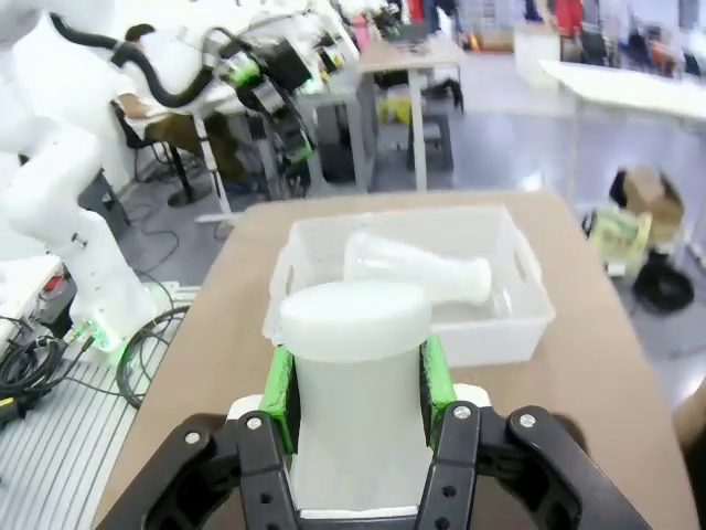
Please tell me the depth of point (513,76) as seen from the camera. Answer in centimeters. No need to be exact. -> 475
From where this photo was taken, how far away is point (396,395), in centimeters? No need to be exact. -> 13
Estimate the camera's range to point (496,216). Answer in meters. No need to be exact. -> 0.50
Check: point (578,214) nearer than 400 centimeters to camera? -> Yes
